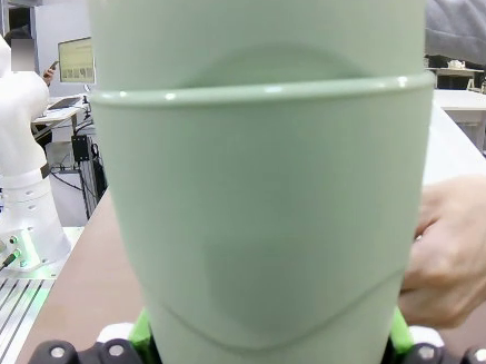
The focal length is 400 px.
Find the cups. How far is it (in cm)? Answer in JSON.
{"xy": [260, 165], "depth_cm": 5.7}
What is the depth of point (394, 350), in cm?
9.4
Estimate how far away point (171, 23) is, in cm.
5.4
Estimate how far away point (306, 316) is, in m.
0.068
